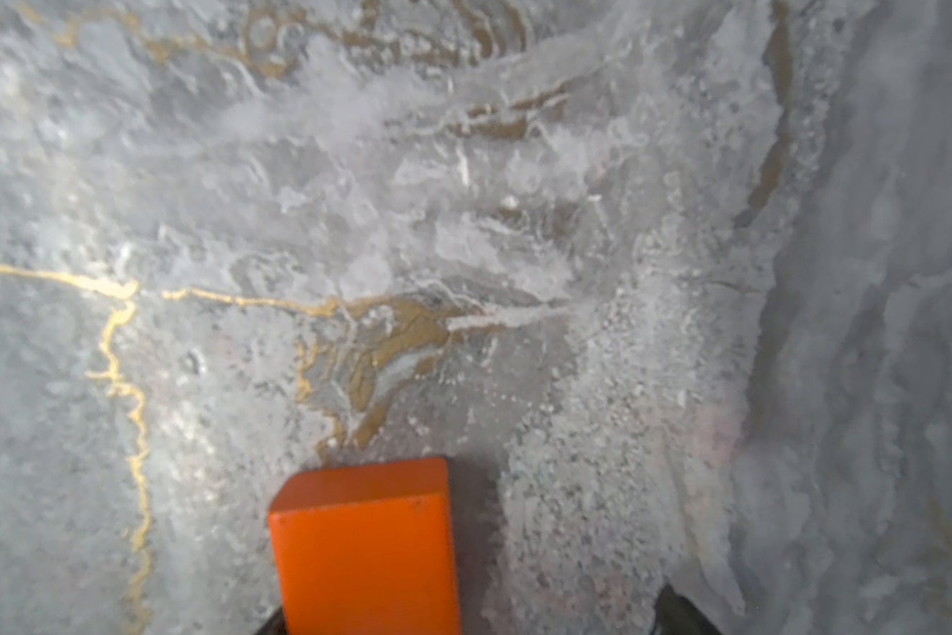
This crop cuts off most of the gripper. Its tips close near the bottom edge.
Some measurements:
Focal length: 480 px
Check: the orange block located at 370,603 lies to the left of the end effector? Yes
